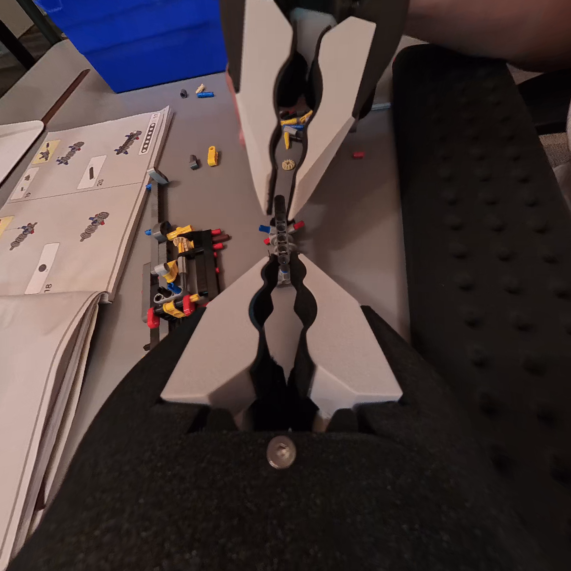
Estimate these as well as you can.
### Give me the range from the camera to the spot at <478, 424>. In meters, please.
0.115

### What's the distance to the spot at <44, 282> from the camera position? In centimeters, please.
22.3

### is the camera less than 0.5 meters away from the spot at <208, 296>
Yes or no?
yes

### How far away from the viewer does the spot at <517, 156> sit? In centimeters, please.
17.4

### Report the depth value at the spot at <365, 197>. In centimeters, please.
20.8

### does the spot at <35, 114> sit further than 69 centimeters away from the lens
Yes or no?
no

